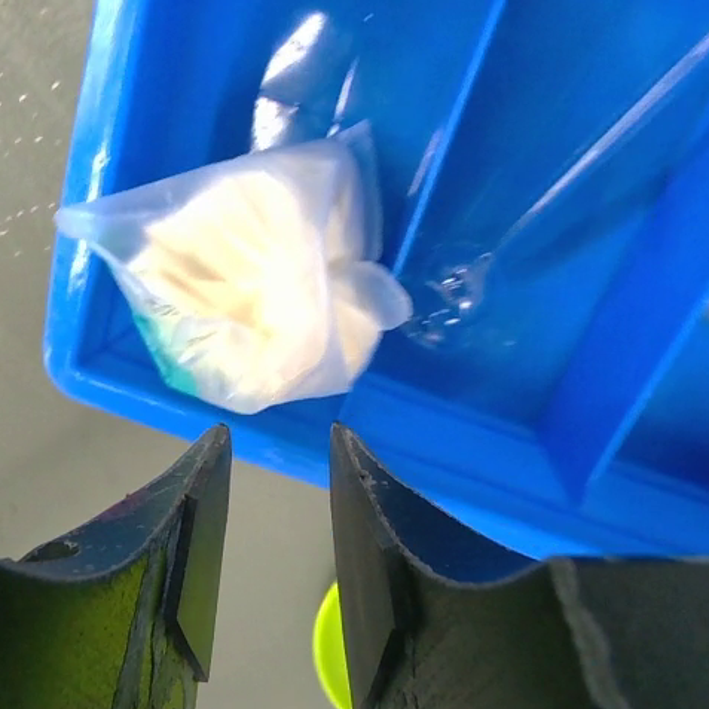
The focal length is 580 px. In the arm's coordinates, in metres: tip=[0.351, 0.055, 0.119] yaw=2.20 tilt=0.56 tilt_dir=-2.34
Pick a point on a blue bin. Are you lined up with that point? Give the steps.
Blue bin: pixel (607, 434)
Spot straight below the gripper: (308, 334)
Gap right in the picture ≈ 0.099 m
Gap up in the picture ≈ -0.013 m
Picture right, in the arm's axes = (cos(yaw), sin(yaw)) = (cos(2.20), sin(2.20)) = (-0.589, 0.808)
Picture up, in the arm's axes = (-sin(yaw), cos(yaw)) = (-0.808, -0.589)
Move = gap right · picture right + gap up · picture up = 0.099 · (-0.589, 0.808) + (-0.013) · (-0.808, -0.589) = (-0.048, 0.088) m
Target = tip + move = (0.351, 0.055) + (-0.048, 0.088) = (0.303, 0.143) m
Length of the move = √((-0.048)² + 0.088²) = 0.100 m
Lined up (within 0.02 m)? 0.100 ≥ 0.02, so no
